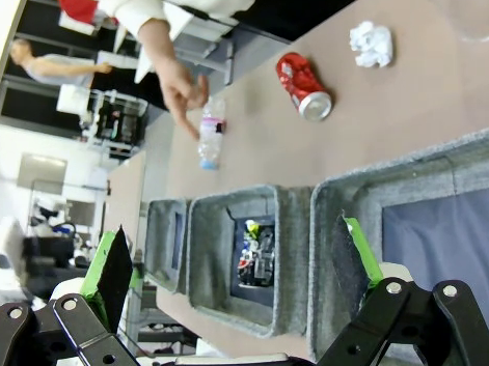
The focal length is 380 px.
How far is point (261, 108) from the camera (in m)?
0.74
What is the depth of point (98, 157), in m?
5.50
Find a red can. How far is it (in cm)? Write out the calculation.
Position in the image: (308, 94)
Edge pixels: (289, 95), (317, 78)
Apparent size = √((317 − 289)² + (95 − 78)²) = 33 px
Actual size ≈ 5.1 cm
Depth = focal length × actual size / apparent size = 380 × 5.1 / 33 = 58.7 cm
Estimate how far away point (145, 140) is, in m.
4.36
